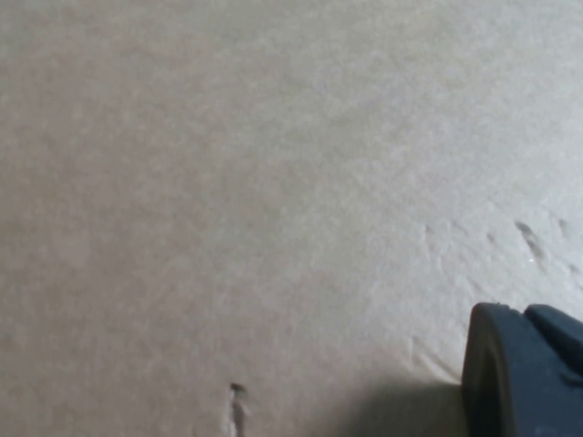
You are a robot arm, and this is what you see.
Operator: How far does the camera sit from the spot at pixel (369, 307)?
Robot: Roughly 13.0 cm.
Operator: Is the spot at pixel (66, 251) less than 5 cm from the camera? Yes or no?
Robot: No.
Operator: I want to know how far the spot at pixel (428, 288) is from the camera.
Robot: Roughly 13.7 cm.
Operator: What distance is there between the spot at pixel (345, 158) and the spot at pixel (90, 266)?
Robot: Roughly 7.0 cm.
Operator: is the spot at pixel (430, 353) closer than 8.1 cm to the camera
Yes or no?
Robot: No.
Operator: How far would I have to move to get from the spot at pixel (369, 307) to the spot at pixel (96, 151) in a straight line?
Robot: Roughly 7.3 cm.
